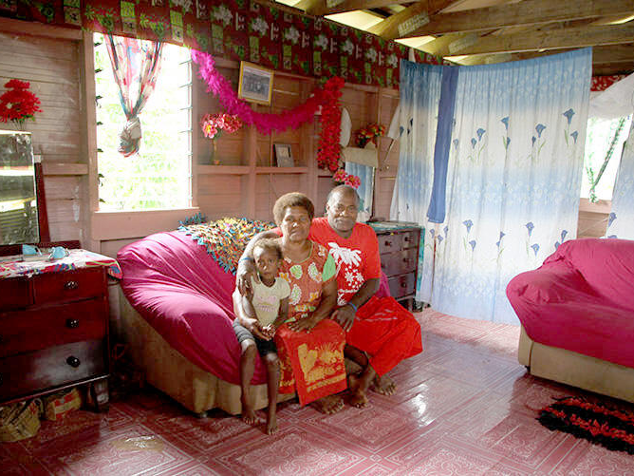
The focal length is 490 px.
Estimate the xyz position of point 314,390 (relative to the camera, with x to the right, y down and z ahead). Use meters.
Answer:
(-0.01, 0.87, 2.77)

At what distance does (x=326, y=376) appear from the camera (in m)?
2.82

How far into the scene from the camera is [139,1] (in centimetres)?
326

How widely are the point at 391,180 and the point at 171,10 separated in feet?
10.2

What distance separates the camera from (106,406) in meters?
2.83

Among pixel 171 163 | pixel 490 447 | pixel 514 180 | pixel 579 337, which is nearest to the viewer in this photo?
pixel 490 447

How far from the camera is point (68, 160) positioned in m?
3.20

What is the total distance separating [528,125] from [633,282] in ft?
5.57

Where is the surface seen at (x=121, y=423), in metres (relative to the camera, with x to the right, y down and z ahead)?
(-1.09, 1.03, 2.71)

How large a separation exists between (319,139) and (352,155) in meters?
0.45

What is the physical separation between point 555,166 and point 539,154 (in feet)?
0.61

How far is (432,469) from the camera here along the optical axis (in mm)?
2363

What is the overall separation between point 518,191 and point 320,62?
87.3 inches

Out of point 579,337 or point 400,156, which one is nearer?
point 579,337

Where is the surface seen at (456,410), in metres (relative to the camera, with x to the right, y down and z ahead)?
(0.85, 1.05, 2.96)

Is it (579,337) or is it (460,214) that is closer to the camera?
(579,337)

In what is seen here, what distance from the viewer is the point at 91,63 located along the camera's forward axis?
3.10 m

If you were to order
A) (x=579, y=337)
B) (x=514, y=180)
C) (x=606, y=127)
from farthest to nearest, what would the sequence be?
(x=606, y=127) > (x=514, y=180) > (x=579, y=337)

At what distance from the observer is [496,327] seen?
470 centimetres

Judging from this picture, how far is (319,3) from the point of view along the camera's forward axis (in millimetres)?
4340

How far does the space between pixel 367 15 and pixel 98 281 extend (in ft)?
12.7

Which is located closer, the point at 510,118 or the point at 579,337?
the point at 579,337

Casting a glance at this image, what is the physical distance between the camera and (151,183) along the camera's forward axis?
370 cm
